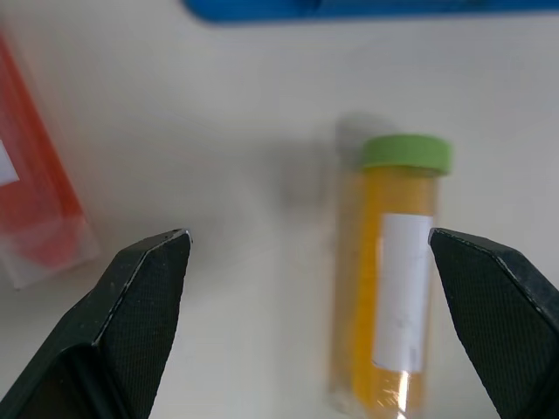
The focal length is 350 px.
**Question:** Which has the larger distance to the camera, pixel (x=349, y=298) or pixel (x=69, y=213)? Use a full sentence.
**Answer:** Ranking pixel (x=349, y=298) and pixel (x=69, y=213) by depth, the farther comes out as pixel (x=349, y=298).

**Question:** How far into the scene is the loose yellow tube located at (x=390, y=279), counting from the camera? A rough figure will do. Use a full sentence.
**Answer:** The estimated depth of the loose yellow tube located at (x=390, y=279) from the camera is 128 millimetres.

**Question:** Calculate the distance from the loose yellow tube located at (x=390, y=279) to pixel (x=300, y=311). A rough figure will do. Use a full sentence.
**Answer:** Taking depth into account, the loose yellow tube located at (x=390, y=279) and pixel (x=300, y=311) are 39 millimetres apart.

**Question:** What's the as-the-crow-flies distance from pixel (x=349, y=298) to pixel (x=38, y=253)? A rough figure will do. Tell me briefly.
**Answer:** Pixel (x=349, y=298) and pixel (x=38, y=253) sit about 122 millimetres from each other.

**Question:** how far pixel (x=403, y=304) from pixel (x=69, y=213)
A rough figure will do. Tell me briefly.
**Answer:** As the crow flies, pixel (x=403, y=304) to pixel (x=69, y=213) is 127 millimetres.

